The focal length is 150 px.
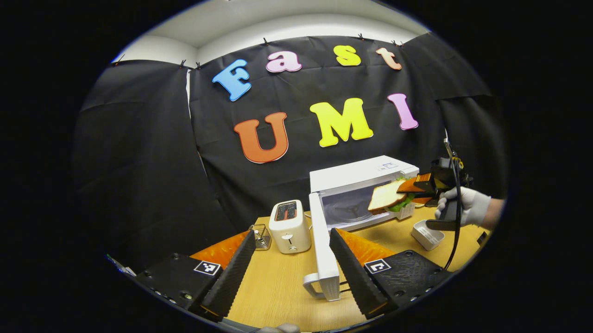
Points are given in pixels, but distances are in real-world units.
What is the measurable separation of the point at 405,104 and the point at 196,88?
4.636 ft

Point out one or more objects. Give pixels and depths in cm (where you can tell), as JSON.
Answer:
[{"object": "looped handle", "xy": [313, 286]}, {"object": "wire rack", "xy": [262, 236]}, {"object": "pale wood table", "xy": [277, 287]}, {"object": "glass turntable", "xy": [347, 208]}, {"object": "small white toaster", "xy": [290, 227], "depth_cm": 42.9}, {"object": "sandwich", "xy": [389, 196]}]

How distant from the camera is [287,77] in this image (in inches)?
28.63

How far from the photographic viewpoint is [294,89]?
0.75m

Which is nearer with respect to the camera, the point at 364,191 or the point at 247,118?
the point at 364,191

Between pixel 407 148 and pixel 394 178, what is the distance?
0.55 m

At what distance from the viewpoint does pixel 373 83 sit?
0.72m

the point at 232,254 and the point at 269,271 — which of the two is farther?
the point at 269,271

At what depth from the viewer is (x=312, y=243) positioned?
1.679 ft

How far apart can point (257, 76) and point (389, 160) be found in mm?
897

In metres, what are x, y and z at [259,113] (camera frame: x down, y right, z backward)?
(-0.357, -0.198, -0.765)

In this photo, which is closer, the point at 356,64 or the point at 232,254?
the point at 232,254

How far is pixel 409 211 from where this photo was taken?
1.442ft

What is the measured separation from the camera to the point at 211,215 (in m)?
0.72

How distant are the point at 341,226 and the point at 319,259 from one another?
1.210 feet

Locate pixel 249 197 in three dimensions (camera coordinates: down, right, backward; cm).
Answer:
(19.5, -26.8, -83.1)

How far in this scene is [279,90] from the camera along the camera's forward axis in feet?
2.45

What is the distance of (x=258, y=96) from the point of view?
746 millimetres
